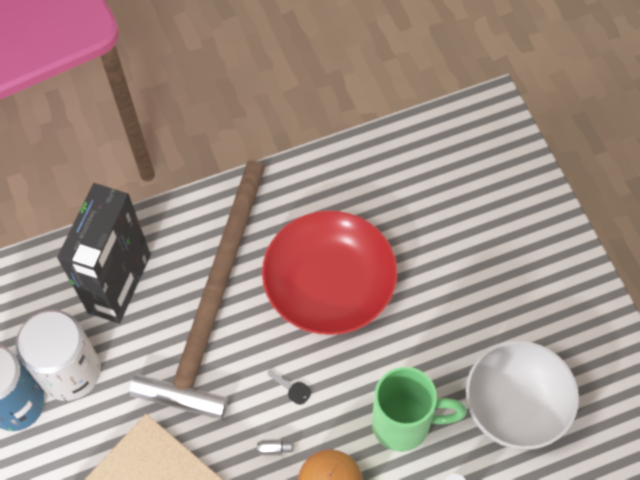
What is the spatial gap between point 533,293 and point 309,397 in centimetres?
30.1

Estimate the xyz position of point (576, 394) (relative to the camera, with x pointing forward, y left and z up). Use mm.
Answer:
(1274, -289, -174)

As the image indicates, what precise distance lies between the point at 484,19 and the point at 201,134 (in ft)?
2.042

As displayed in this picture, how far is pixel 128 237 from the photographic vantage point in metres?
1.296

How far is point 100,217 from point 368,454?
0.404 m

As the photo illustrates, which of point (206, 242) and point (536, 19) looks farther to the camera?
point (536, 19)

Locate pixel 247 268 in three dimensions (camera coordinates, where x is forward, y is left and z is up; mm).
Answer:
(1393, 89, -35)

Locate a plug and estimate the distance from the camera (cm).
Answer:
(274, 447), 128.0 cm

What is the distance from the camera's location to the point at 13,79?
170.6 centimetres

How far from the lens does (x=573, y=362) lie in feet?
4.384

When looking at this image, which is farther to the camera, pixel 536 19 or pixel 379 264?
pixel 536 19

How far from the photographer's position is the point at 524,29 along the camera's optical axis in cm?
228.5

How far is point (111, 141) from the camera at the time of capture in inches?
86.17

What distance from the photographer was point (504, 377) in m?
1.324

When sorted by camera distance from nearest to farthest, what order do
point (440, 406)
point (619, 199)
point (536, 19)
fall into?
point (440, 406), point (619, 199), point (536, 19)

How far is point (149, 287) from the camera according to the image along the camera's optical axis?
1385mm

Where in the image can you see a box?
(105, 253)

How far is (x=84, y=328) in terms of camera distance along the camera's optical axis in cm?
136.3

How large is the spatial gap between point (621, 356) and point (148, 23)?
1329 mm
